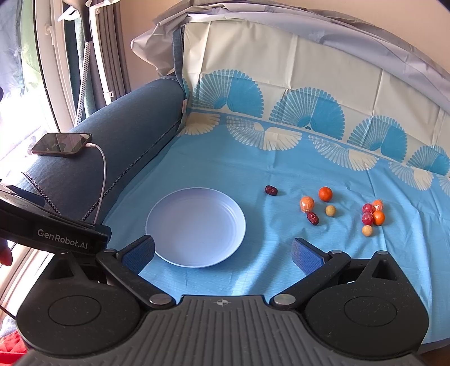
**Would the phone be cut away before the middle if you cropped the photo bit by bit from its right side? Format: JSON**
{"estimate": "no"}

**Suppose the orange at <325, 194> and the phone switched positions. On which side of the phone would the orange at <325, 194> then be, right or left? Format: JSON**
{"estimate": "left"}

